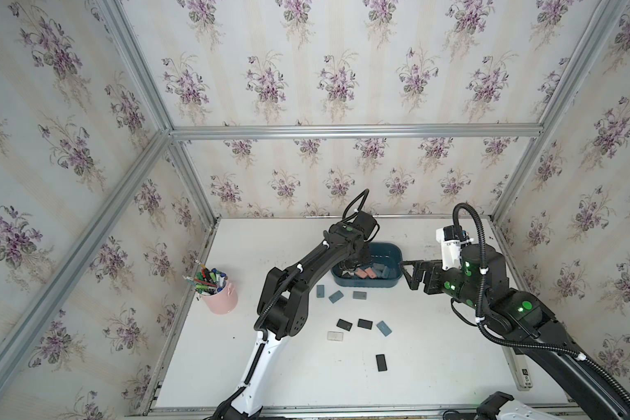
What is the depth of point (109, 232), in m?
0.684
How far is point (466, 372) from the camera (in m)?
0.833
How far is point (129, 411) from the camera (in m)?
0.783
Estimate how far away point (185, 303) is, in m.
1.022
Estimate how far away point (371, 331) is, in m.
0.915
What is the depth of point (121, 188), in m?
0.743
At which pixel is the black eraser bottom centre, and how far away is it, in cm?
(381, 362), 85.1 cm
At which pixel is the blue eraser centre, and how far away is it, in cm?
(386, 331), 91.1 cm
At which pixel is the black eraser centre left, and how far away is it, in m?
(342, 323), 0.927 m
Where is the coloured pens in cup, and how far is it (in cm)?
(207, 282), 90.6 cm
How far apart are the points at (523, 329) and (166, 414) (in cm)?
87.6
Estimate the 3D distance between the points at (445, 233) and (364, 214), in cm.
25.8
